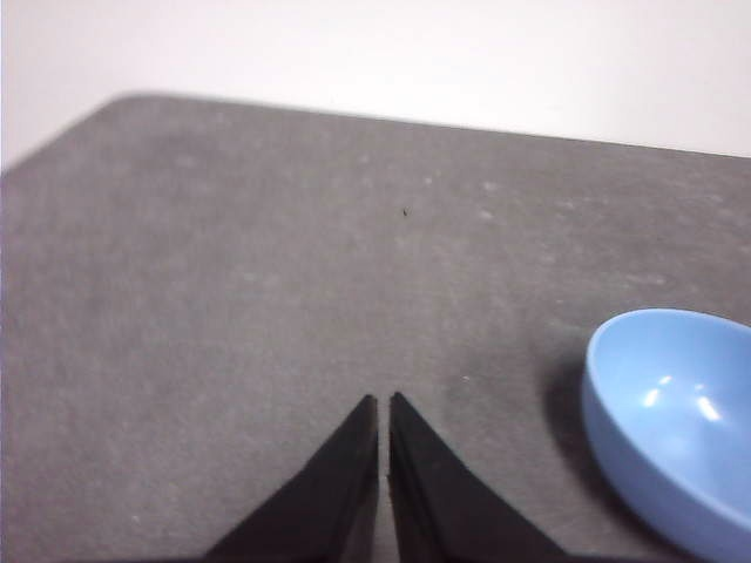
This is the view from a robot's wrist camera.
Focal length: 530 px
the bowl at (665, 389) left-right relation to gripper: right
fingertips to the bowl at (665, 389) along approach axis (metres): 0.15
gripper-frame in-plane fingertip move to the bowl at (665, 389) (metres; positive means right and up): 0.15, -0.09
